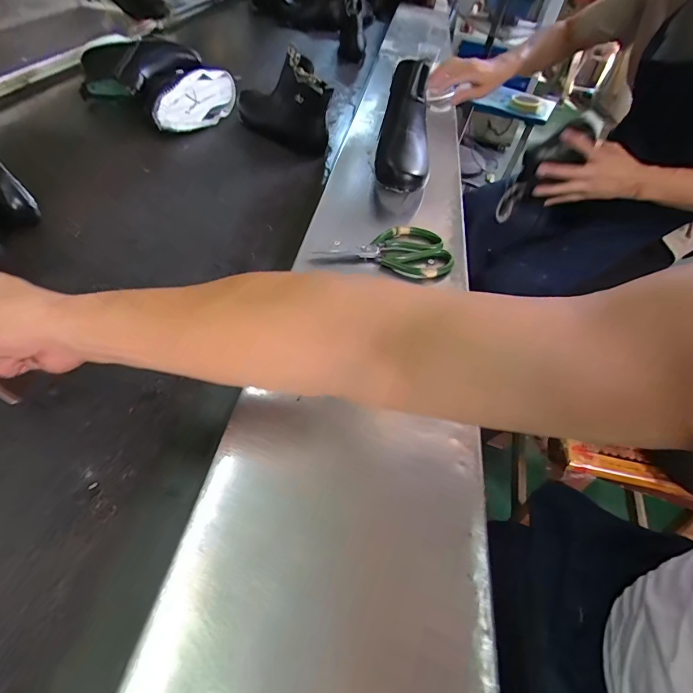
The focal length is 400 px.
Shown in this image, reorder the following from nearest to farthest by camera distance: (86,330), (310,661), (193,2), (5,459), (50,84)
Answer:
1. (310,661)
2. (86,330)
3. (5,459)
4. (50,84)
5. (193,2)

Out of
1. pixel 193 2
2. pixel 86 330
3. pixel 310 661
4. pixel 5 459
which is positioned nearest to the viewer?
pixel 310 661

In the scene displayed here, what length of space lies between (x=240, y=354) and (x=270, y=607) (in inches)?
6.87

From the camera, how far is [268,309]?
28.4 cm

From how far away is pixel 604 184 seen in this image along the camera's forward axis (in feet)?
2.341

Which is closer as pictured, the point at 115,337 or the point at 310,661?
the point at 310,661

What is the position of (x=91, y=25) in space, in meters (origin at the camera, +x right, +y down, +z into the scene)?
(-0.770, -0.970, 1.197)

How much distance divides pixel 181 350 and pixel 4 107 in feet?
2.756

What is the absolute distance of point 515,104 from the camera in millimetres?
1109

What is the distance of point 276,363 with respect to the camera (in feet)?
0.957

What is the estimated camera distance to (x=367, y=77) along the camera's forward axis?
111.7 centimetres

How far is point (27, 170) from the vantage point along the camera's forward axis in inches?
25.54

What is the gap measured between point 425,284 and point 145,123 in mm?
683

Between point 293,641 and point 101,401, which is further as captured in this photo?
point 101,401

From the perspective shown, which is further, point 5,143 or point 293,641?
point 5,143

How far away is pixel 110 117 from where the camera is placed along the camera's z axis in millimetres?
802

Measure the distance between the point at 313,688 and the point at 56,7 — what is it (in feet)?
5.623

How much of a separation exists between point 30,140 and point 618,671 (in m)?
1.100

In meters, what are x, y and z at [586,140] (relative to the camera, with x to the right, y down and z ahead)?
(0.412, -0.354, 0.682)

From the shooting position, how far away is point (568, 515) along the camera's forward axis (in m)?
0.491

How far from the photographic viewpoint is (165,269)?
20.30 inches

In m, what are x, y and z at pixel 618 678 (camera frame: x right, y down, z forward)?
(0.218, 0.266, 0.318)

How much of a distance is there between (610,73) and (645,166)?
1737 mm
